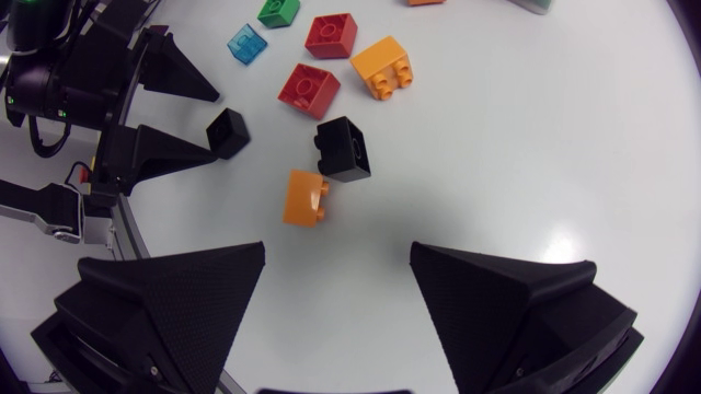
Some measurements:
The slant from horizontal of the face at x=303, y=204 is 31°.
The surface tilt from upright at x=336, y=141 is 90°.
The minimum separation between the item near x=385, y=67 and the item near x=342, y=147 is 2.3 centimeters.
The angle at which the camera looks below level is 69°.
